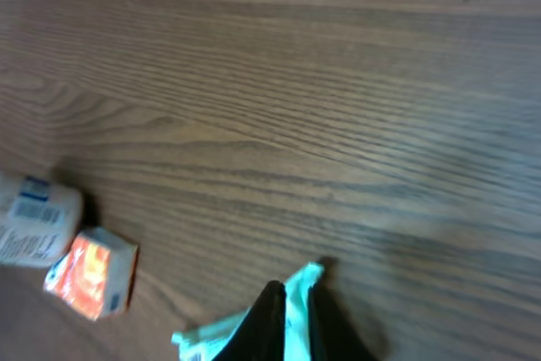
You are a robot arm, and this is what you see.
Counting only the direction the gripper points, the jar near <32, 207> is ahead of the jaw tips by 5 inches.
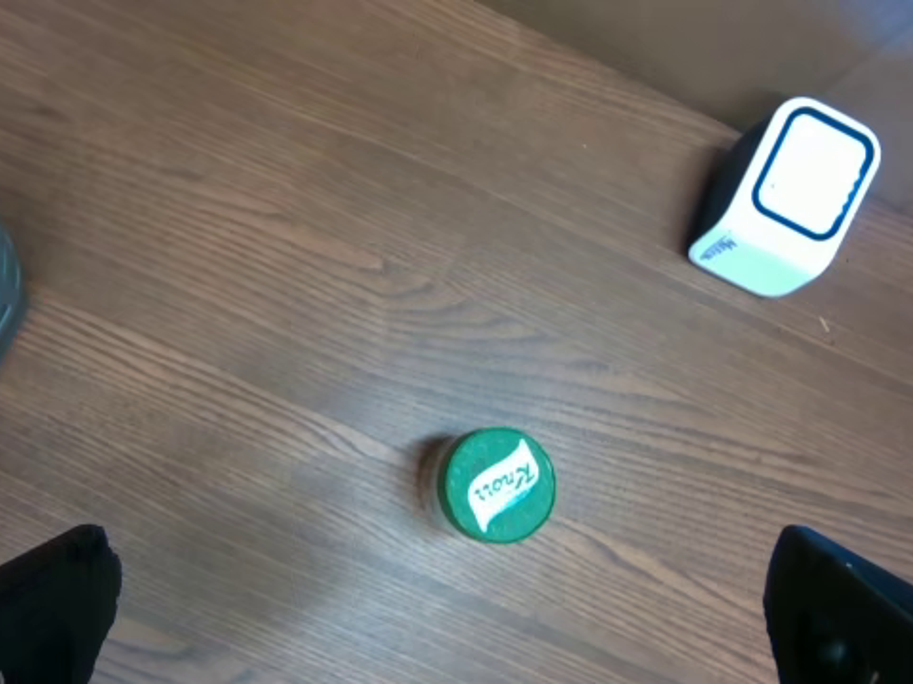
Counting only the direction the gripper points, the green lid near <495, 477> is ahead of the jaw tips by 8 inches.
